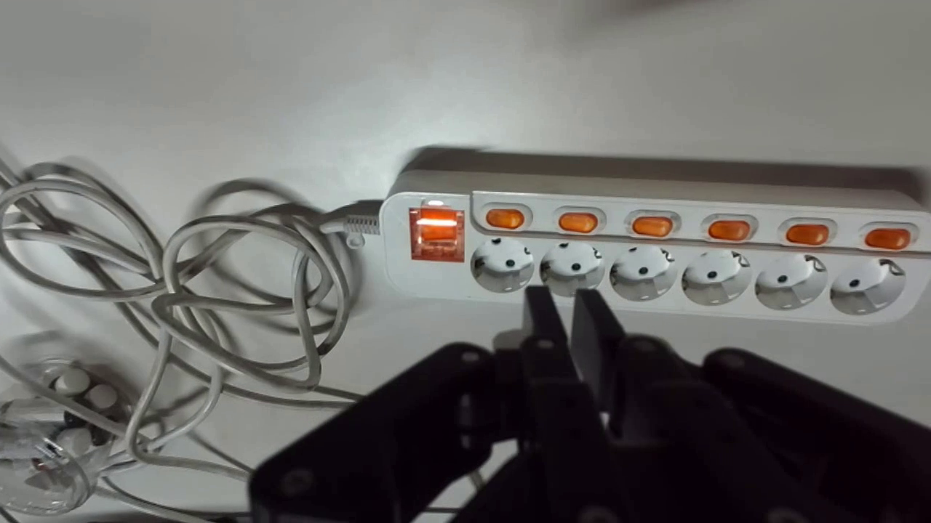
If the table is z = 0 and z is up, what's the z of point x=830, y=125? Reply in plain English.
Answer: Relative to the table, the height of point x=830, y=125 is 0.0 in.
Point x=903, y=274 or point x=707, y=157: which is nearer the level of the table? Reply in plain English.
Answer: The one that's lower is point x=707, y=157.
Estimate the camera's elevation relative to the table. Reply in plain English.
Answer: The lens's height over the table is 12.6 in.
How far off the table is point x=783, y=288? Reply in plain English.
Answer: Measured up from the table, point x=783, y=288 is at 1.1 in.
